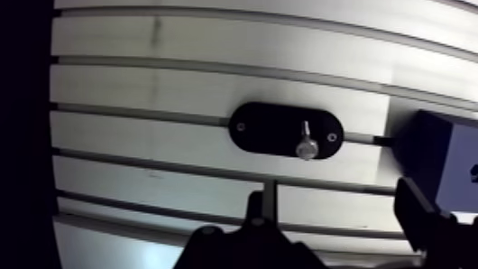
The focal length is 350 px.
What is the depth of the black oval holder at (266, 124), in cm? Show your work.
Physical span ≈ 10.4 cm
Opposite edges: (228, 124), (343, 138)
Span in pixels = sqrt((343 - 228)^2 + (138 - 124)^2) = 116 px
Depth = focal length * physical span / span in pixels = 350 * 10.4 / 116 = 31.4 cm
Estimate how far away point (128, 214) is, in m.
0.345
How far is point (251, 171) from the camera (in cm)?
33.0
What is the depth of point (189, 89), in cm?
30.8
